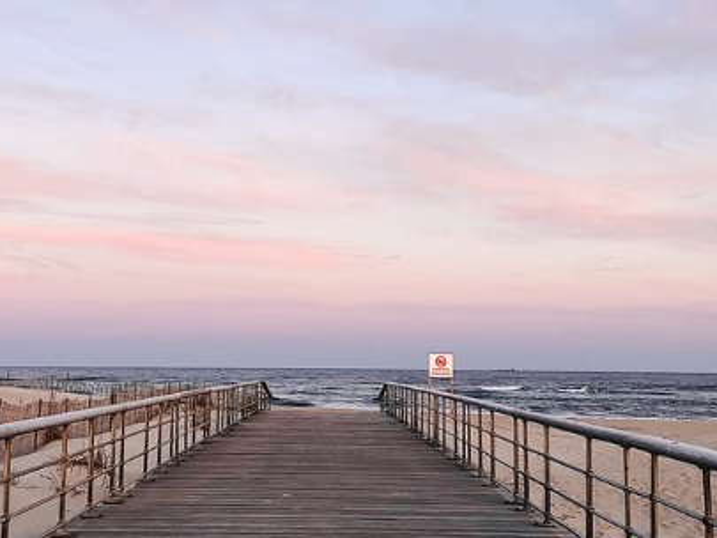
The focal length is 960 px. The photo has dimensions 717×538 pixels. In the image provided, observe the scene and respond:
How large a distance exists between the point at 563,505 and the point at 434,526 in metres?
8.60

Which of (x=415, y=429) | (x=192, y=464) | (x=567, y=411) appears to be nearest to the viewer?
(x=192, y=464)

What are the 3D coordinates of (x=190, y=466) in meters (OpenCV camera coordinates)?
(-2.15, 2.52, 12.28)

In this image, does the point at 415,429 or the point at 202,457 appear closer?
the point at 202,457

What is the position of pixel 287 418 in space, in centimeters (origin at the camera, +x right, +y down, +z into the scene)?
(-169, 356, 2291)

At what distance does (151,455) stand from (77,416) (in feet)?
37.9

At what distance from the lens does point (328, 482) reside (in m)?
10.8

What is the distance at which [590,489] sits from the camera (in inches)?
280

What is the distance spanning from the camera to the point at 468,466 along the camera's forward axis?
39.9ft

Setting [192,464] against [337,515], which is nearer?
[337,515]

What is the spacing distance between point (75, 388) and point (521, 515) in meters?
57.9

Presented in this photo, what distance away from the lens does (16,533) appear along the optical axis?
10.9 metres

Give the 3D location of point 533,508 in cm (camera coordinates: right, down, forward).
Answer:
(157, 216, 875)

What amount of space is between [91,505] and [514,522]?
367 cm

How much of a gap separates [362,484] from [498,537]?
3428 millimetres

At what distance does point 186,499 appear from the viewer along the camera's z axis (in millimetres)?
9252

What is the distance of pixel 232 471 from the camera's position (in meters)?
11.8

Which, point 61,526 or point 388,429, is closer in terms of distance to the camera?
point 61,526

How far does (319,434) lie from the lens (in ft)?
58.5

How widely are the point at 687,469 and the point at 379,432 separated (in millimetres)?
7897

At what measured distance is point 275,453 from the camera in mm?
14107

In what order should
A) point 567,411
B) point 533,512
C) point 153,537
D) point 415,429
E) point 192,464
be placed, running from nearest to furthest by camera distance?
1. point 153,537
2. point 533,512
3. point 192,464
4. point 415,429
5. point 567,411

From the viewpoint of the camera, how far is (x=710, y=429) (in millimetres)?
39113
